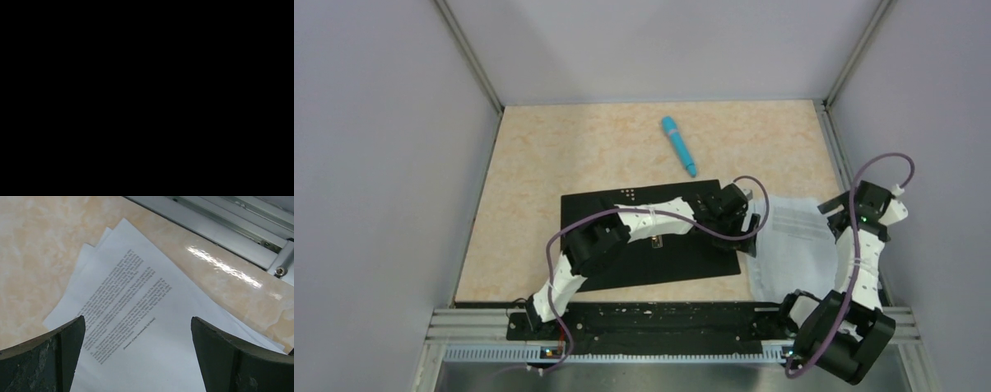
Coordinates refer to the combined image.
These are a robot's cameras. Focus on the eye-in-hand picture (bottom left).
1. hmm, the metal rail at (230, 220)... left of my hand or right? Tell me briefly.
To grasp the metal rail at (230, 220), the jaws have to slide right.
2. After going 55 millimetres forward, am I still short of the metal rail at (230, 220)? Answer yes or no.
yes
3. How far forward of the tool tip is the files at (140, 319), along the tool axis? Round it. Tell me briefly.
Looking down the gripper's axis, the fingertips are behind the files at (140, 319) by 0.06 metres.
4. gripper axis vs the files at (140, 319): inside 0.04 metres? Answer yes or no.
no
